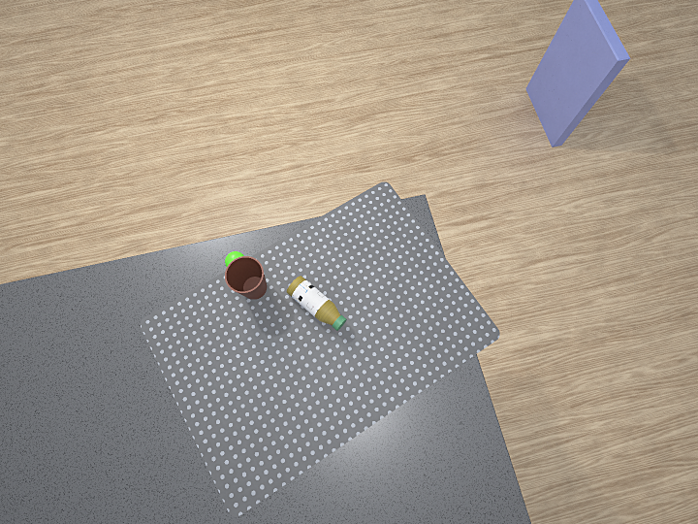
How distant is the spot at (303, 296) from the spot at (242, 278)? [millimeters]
Approx. 139 mm
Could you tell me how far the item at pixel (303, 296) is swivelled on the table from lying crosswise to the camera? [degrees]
Approx. 41 degrees
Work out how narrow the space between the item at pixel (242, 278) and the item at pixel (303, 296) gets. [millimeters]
Approx. 44 mm
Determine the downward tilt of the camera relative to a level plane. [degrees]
Approx. 71 degrees
